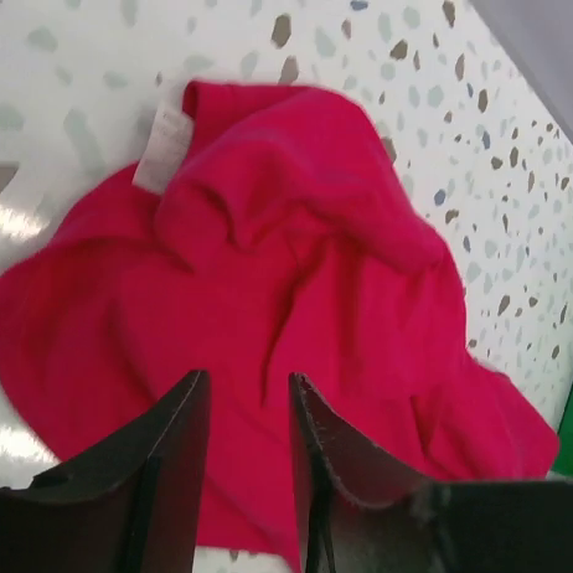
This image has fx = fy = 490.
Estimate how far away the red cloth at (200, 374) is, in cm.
28.6
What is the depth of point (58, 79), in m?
0.213
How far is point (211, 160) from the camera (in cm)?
20.5
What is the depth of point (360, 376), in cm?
33.2
